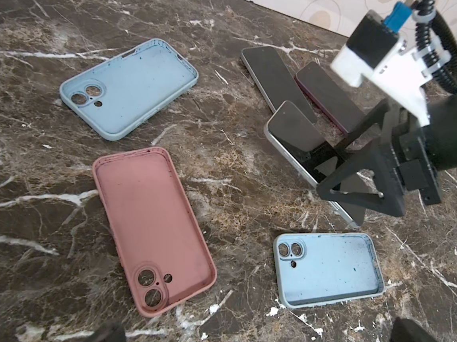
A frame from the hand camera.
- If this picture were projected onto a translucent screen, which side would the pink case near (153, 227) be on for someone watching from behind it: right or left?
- Right.
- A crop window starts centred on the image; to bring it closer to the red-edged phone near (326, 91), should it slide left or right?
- Right.
